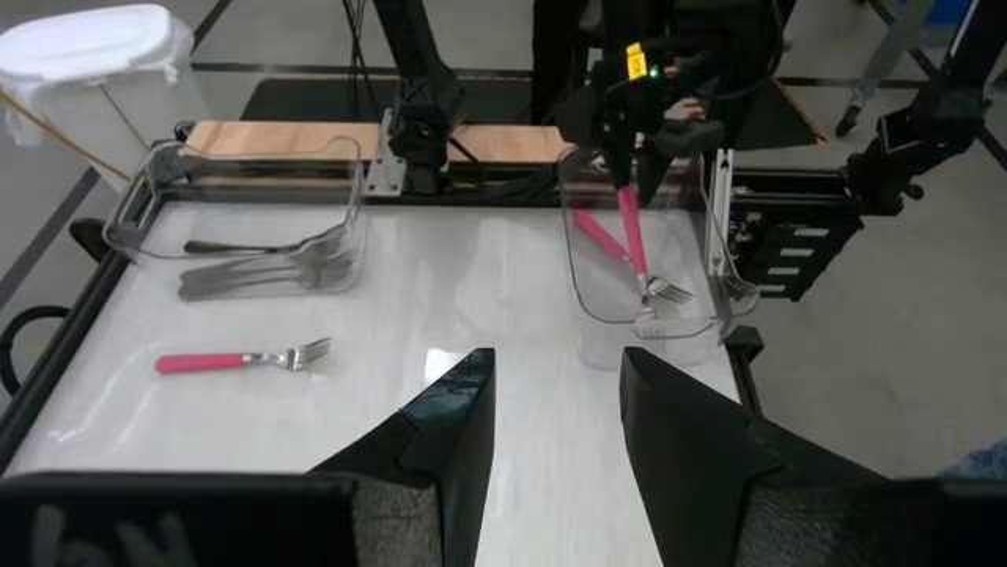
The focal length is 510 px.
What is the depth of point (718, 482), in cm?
6.5
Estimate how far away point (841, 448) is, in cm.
135.3
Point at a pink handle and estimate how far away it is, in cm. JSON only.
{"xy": [586, 221], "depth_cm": 66.8}
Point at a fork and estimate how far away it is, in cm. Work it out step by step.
Pixel: (302, 355)
Endpoints: (158, 371), (327, 352)
Apparent span = sqrt((327 - 158)^2 + (371 - 352)^2) = 170 px
Physical span: about 17.6 cm
Distance = focal length * physical span / apparent span = 510 * 17.6 / 170 = 52.8 cm
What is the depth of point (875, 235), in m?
1.844
